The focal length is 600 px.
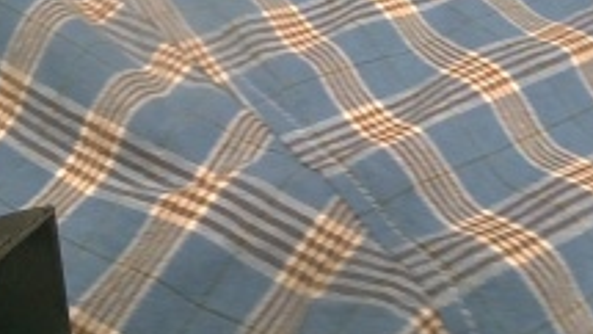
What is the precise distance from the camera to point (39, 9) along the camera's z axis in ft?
0.542

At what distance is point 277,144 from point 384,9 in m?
0.064

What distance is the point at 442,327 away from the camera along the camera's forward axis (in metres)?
0.118

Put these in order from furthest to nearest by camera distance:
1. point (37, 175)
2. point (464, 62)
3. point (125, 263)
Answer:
1. point (464, 62)
2. point (37, 175)
3. point (125, 263)

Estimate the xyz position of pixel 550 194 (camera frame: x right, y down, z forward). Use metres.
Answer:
(0.061, 0.007, 0.144)

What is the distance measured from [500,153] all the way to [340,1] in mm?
68

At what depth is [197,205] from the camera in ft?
0.445

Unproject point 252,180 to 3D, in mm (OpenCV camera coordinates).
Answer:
(-10, 3, 139)

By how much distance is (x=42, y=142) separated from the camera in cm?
15.7

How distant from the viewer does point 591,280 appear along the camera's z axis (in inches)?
5.10

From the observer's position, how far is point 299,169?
0.142 metres

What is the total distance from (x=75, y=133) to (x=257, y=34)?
57 mm

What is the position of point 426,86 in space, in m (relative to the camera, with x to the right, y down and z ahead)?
(0.035, -0.022, 0.166)

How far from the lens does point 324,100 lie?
16.0 cm

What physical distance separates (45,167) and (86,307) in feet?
0.153

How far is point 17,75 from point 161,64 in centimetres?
3.9

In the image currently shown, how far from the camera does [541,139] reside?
6.22 inches

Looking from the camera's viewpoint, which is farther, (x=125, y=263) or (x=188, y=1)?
(x=188, y=1)

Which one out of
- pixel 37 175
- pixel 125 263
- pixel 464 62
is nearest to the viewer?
pixel 125 263

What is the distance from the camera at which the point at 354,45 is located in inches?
6.86

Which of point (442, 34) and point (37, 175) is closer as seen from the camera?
point (37, 175)

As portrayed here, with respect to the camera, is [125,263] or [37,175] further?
[37,175]

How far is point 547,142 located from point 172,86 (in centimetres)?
9.9
